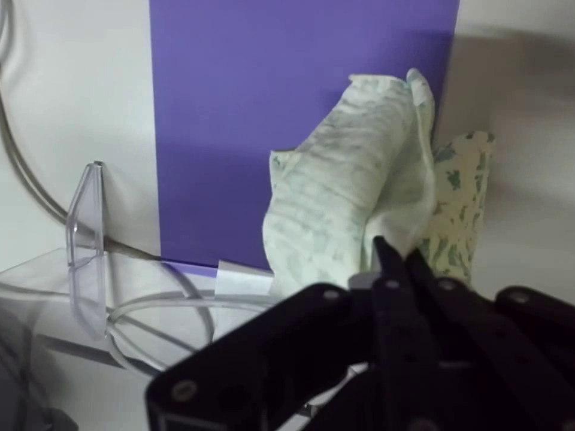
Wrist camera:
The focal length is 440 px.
Compute the depth of the point at (18, 58) in camera coordinates. (Unit: mm) Tell me briefly.
Answer:
Looks like 438 millimetres.
Distance from the point at (18, 58) to the point at (317, 57)? (Unit: mm) Tell me briefly.
Answer:
Roughly 289 millimetres in a straight line.
What's the camera depth reading for the point at (129, 94)? (Unit: mm) Tell me briefly.
Answer:
Maybe 424 millimetres.
Depth estimate for the point at (165, 377), please. (Unit: mm) Answer in a sentence.
Answer:
The point at (165, 377) sits about 90 millimetres away.
How far does the camera sit from the point at (227, 199)? (Unit: mm) Tell me briefly.
Answer:
Approximately 436 millimetres.
Give me the range from the camera to the point at (514, 378). (Unit: mm) Tell me briefly.
Answer:
Roughly 80 millimetres.
Depth to the point at (217, 191), please. (Unit: mm) Tell me briefly.
Answer:
About 435 millimetres from the camera.
